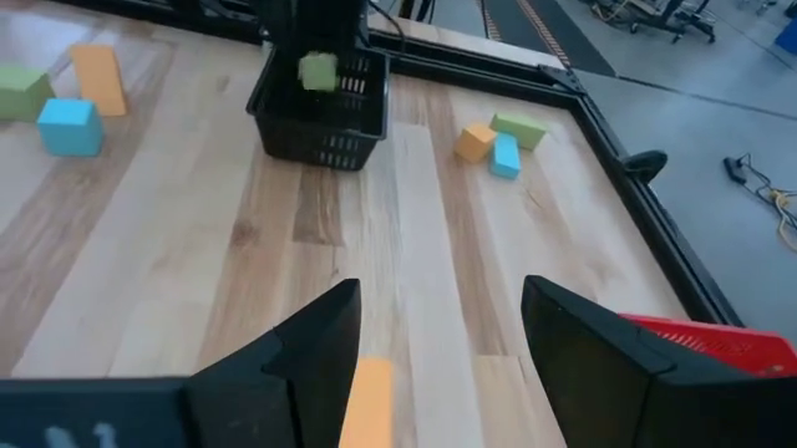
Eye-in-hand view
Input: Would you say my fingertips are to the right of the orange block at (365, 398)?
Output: Yes.
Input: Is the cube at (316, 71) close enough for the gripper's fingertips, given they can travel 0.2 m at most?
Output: No.
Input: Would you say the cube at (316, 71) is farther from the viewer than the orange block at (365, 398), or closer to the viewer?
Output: Farther.
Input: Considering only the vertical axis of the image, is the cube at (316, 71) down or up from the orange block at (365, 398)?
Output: Up.
